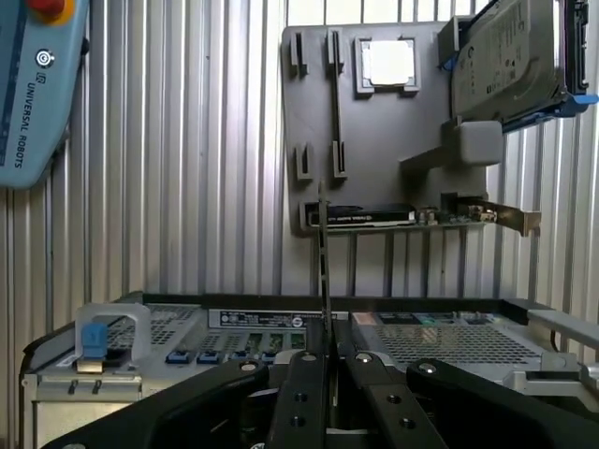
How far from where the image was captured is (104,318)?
0.253 meters

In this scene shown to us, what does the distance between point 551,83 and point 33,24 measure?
428 mm

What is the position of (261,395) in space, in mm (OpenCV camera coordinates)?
(-10, 45, 100)

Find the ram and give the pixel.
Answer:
(324, 271)

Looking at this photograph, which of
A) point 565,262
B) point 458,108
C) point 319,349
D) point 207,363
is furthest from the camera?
point 565,262

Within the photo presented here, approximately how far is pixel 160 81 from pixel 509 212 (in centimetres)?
35.0

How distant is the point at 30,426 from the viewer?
0.225 metres

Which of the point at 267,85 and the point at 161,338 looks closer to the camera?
the point at 161,338

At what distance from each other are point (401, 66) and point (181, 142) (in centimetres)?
23.6

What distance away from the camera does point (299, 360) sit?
110 mm

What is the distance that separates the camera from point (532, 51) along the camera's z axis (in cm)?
25.7

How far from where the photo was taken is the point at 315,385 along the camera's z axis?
93 millimetres

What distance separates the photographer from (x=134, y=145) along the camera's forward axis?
14.94 inches

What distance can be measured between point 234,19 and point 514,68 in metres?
0.269

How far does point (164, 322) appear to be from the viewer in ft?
1.082

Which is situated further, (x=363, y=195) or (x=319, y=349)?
(x=363, y=195)

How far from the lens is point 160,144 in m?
0.380

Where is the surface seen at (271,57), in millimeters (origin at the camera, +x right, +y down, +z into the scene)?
(-28, -178, 380)
